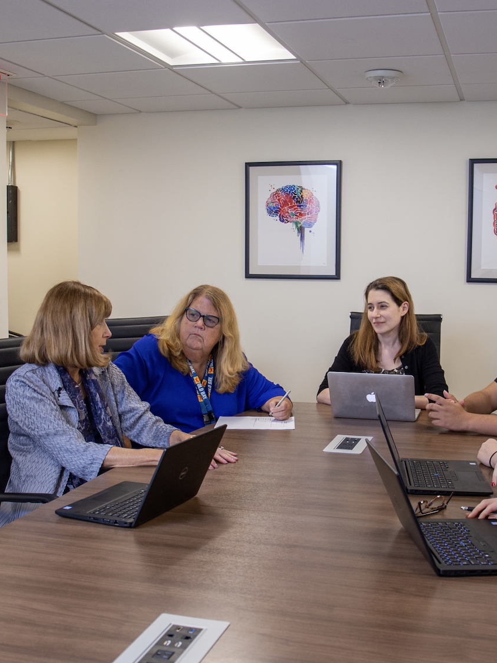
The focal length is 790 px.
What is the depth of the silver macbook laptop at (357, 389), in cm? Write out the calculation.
Edges: (325, 391), (414, 395)
Actual size ≈ 35.9 cm
Apparent size = √((414 - 325)² + (395 - 391)²) = 89 px
Distance from the camera = focal length × actual size / apparent size = 790 × 35.9 / 89 = 318.7 cm
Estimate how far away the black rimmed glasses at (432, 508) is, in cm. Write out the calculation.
Edges: (414, 512), (452, 498)
Actual size ≈ 10.2 cm
Apparent size = √((452 - 414)² + (512 - 498)²) = 40 px
Distance from the camera = focal length × actual size / apparent size = 790 × 10.2 / 40 = 201.4 cm
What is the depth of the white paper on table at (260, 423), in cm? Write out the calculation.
Edges: (217, 421), (294, 423)
Actual size ≈ 30.3 cm
Apparent size = √((294 - 217)² + (423 - 421)²) = 77 px
Distance from the camera = focal length × actual size / apparent size = 790 × 30.3 / 77 = 310.9 cm
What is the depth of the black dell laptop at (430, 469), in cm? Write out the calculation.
Edges: (368, 399), (488, 482)
Actual size ≈ 42.0 cm
Apparent size = √((488 - 368)² + (482 - 399)²) = 146 px
Distance from the camera = focal length × actual size / apparent size = 790 × 42.0 / 146 = 227.3 cm
